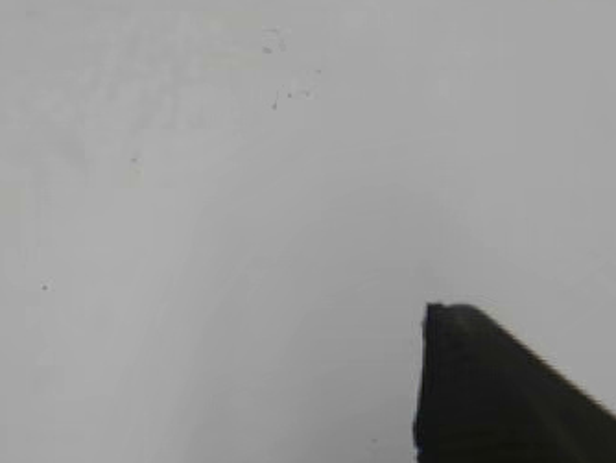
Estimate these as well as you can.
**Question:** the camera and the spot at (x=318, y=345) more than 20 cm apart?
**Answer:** Yes.

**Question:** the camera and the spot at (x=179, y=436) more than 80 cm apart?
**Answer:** No.

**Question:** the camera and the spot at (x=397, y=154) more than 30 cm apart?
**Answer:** Yes.

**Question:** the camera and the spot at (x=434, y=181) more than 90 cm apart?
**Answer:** No.

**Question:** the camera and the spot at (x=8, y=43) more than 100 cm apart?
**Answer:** No.

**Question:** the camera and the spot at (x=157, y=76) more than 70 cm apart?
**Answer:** No.

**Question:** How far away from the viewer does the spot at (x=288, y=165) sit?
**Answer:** Roughly 42.6 cm.

